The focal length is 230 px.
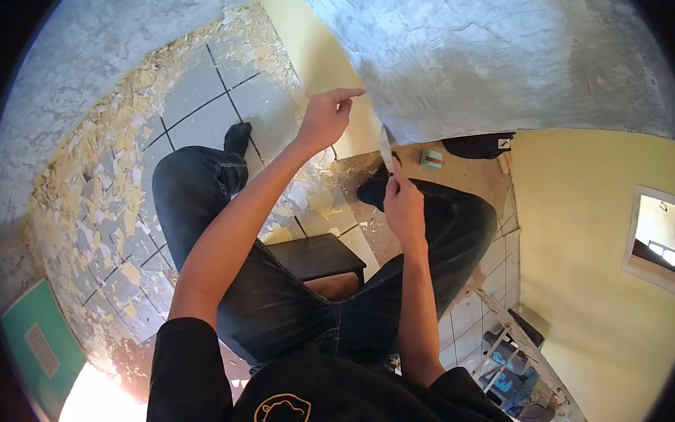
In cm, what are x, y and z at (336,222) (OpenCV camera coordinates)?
(-0.4, 4.6, 90.0)

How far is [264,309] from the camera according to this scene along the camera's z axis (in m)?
0.362

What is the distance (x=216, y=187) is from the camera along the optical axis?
1.004 feet

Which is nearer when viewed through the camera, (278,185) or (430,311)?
(278,185)

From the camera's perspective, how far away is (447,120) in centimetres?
28.9

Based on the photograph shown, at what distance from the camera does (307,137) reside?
1.023 ft

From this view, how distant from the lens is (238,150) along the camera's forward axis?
2.438 feet

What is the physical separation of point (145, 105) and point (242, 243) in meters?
0.839

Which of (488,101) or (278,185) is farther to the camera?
(278,185)

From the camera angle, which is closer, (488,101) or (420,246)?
(488,101)

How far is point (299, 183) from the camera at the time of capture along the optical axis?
0.841 m

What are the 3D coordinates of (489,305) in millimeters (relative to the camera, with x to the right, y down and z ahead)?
(702, 430, 846)

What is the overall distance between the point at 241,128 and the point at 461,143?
92.2cm

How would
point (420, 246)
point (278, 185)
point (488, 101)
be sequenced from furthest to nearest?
point (420, 246) > point (278, 185) > point (488, 101)

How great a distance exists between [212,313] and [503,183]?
1.484 meters

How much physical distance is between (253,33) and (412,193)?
88.5 cm

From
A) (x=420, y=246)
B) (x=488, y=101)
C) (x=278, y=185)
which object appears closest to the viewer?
(x=488, y=101)

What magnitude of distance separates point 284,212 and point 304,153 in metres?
0.562

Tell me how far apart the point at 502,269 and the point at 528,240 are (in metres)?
0.269

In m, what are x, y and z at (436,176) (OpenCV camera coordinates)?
(0.452, -0.161, 0.997)

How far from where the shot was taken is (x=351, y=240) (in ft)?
3.043

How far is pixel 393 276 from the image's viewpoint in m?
0.480

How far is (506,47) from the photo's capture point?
141 mm
